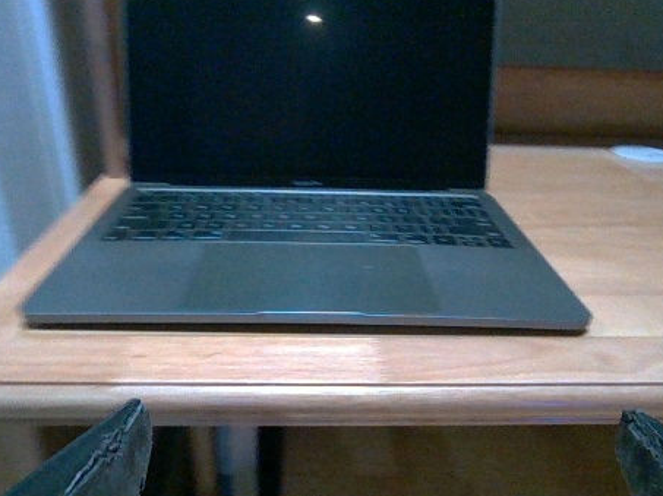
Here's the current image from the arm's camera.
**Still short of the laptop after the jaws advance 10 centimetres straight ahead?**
Yep

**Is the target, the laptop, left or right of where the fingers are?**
left

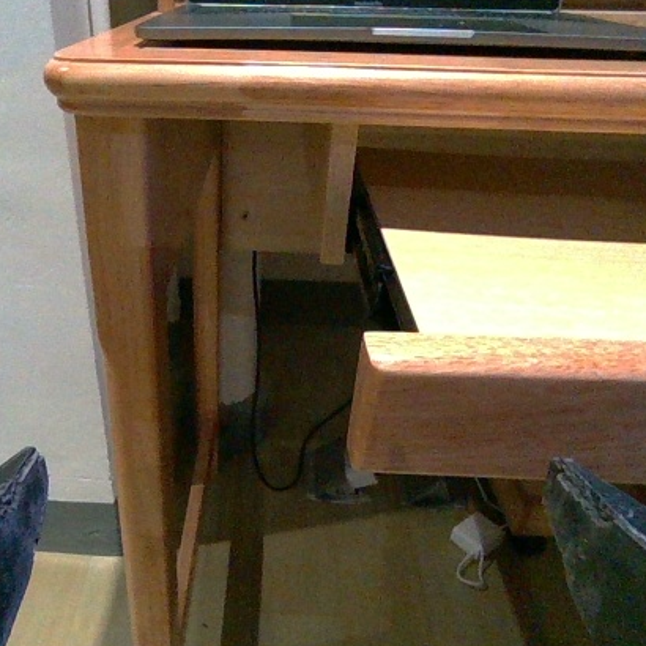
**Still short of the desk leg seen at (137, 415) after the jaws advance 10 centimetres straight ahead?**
Yep

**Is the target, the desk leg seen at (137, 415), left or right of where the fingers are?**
left

